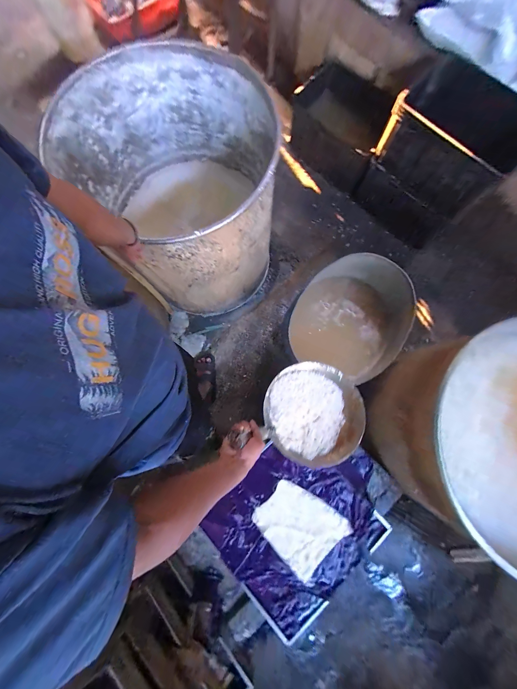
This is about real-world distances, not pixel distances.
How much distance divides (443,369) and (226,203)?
1414 mm

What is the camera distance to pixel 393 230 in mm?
1640

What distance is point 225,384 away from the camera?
1.511 metres

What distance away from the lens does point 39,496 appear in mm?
152

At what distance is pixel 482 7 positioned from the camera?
1.085 m

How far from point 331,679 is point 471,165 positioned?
253.0 centimetres

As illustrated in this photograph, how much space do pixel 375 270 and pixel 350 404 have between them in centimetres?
83.2

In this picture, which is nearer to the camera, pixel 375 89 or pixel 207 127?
pixel 207 127

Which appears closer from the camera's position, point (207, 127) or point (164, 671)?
point (164, 671)

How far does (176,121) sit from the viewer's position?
1171 millimetres

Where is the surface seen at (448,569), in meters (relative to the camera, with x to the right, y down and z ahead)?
(0.982, 1.163, 1.256)

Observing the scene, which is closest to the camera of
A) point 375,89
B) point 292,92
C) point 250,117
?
point 250,117

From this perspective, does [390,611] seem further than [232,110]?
Yes

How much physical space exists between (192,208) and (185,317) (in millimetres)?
654

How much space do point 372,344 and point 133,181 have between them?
1.535 meters

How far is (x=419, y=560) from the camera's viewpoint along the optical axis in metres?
1.285

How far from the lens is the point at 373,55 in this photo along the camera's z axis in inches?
56.33

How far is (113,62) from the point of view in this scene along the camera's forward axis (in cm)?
84.7

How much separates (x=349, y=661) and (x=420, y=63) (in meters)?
3.195

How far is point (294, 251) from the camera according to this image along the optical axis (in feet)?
5.779

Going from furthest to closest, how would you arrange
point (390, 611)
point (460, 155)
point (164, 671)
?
point (390, 611) → point (460, 155) → point (164, 671)

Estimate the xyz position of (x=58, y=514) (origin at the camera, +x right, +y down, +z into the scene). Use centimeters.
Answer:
(-13.5, 11.5, 16.4)

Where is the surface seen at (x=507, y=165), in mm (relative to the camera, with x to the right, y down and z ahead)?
(1440, -1034, 1407)
